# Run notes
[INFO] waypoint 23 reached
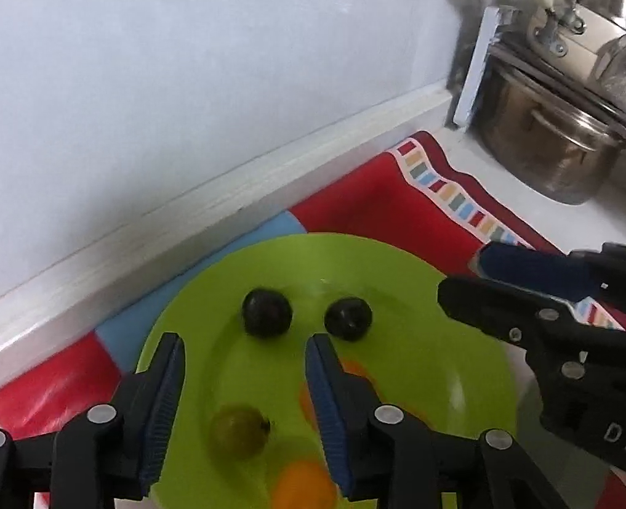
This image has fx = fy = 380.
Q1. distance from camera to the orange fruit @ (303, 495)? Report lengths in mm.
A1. 142 mm.

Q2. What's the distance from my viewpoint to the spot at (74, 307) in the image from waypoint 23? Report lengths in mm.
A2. 171 mm.

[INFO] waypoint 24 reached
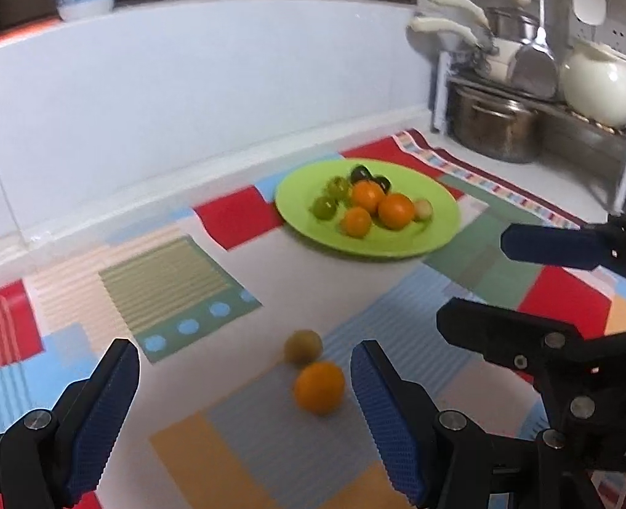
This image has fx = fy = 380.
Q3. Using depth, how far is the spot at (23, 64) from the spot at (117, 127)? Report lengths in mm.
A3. 117 mm.

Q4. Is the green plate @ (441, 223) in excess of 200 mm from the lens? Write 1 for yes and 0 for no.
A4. 1

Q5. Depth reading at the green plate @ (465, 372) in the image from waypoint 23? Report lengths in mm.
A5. 211 mm.

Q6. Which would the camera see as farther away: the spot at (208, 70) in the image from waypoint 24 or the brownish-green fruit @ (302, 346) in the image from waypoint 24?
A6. The spot at (208, 70) in the image from waypoint 24.

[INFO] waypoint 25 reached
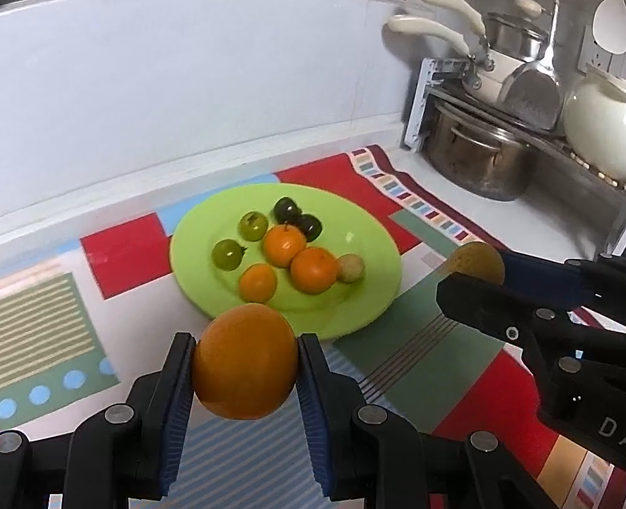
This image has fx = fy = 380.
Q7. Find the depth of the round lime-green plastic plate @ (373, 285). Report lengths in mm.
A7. 337 mm.

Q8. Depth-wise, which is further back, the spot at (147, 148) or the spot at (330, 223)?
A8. The spot at (330, 223).

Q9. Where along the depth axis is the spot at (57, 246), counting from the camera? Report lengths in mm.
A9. 298 mm.

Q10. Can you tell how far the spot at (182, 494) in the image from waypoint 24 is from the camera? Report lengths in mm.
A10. 181 mm.

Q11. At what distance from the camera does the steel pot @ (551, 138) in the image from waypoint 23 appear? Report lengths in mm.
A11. 325 mm.

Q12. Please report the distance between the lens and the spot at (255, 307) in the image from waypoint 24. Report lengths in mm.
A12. 312 mm.

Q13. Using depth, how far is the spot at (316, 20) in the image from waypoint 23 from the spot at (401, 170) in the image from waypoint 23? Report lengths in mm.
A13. 166 mm.

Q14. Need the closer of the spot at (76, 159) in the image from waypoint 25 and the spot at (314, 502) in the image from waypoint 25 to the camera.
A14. The spot at (314, 502) in the image from waypoint 25.

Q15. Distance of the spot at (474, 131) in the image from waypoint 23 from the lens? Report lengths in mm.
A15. 434 mm.

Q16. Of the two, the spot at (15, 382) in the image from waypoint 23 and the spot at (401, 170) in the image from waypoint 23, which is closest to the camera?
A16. The spot at (15, 382) in the image from waypoint 23.

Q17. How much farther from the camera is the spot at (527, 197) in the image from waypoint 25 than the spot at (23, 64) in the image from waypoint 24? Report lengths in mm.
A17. 357 mm.

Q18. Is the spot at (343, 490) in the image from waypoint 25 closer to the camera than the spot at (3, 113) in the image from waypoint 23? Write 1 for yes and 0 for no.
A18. 1

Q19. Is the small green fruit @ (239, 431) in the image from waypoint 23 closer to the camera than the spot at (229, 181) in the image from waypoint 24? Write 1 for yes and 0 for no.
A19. 1

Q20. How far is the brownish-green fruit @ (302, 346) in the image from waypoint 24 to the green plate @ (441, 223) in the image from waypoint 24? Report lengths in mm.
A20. 231 mm.

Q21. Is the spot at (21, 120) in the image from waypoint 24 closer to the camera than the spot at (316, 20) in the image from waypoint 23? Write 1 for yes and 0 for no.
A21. 0

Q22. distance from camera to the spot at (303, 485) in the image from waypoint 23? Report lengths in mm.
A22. 144 mm.

